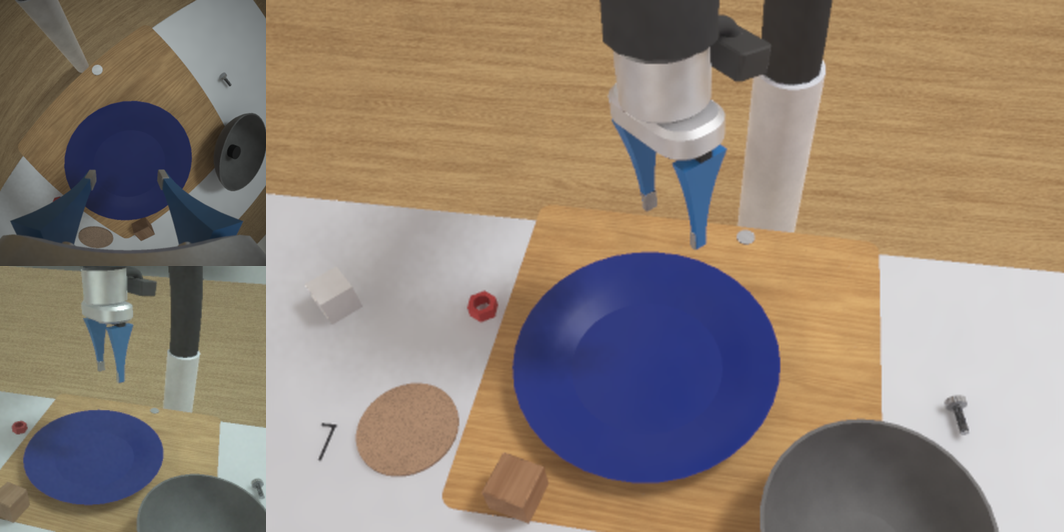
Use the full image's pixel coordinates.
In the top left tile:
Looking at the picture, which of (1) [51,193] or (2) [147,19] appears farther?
(2) [147,19]

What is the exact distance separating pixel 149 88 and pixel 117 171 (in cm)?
16.8

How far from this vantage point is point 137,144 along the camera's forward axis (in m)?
0.278

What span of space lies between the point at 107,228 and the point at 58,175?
178mm

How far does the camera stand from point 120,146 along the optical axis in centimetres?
27.3

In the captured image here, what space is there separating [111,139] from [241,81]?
1.157ft

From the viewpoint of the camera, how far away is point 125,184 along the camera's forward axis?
289 mm

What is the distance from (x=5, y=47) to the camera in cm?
77.9

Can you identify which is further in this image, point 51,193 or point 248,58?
point 248,58

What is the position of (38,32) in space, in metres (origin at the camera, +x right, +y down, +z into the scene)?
(-0.723, -0.795, 0.819)

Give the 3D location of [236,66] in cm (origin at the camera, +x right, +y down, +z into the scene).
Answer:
(26.4, -16.5, 29.1)

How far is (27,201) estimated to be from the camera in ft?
0.871

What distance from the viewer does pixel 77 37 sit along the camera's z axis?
0.889m

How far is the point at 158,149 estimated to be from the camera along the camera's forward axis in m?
0.286

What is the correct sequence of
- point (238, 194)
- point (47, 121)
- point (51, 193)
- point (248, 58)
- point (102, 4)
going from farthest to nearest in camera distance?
point (102, 4), point (238, 194), point (248, 58), point (51, 193), point (47, 121)

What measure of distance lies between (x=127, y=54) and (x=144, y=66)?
0.039 m

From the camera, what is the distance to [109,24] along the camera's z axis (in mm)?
908

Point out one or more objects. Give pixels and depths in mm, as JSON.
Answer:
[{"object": "cap", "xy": [234, 151], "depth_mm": 299}, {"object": "coin", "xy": [97, 69], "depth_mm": 244}, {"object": "plate", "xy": [128, 158], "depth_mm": 280}, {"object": "block", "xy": [142, 228], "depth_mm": 282}, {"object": "bolt", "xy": [223, 77], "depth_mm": 271}, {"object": "bowl", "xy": [250, 154], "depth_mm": 307}]
